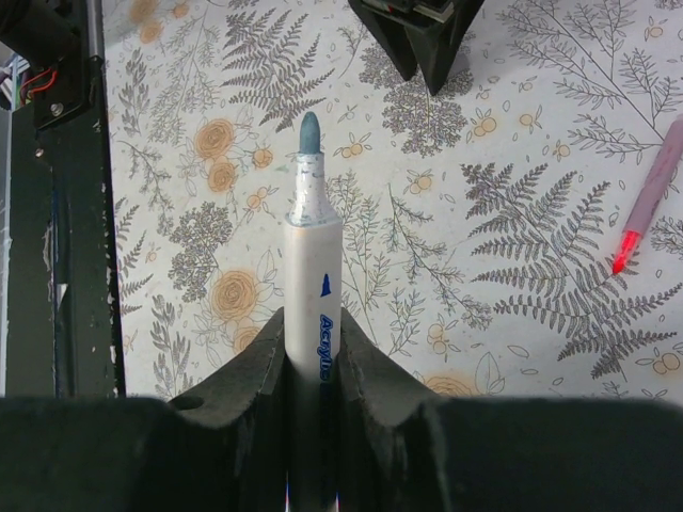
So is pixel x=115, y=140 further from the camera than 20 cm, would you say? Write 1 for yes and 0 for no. 1
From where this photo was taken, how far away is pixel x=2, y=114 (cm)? 51.1 cm
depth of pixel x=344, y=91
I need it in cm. 37.6 cm
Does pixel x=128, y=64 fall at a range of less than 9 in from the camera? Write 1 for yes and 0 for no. 0
